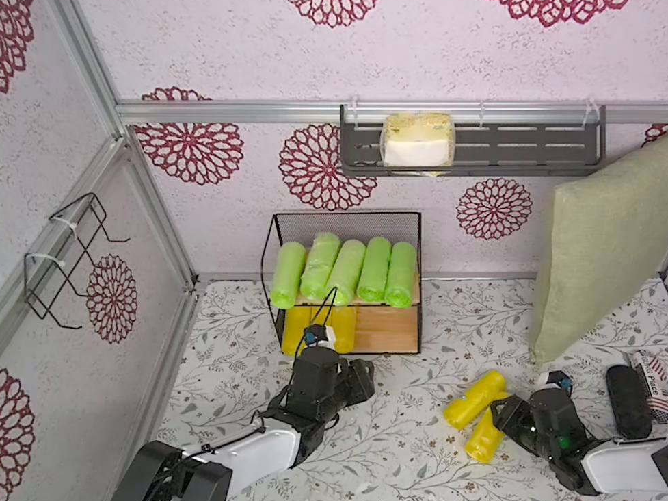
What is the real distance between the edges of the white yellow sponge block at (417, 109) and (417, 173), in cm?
11.6
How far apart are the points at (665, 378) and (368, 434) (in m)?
0.611
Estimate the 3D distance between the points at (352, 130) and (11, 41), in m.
0.514
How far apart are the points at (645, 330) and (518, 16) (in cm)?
69.0
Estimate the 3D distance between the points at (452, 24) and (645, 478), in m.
0.753
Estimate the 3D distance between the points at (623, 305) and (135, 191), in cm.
109.2
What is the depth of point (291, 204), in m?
1.127
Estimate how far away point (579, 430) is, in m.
0.765
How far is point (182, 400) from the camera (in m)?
1.022
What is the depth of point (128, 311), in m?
1.031
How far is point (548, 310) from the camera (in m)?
0.993
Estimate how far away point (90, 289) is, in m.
0.905
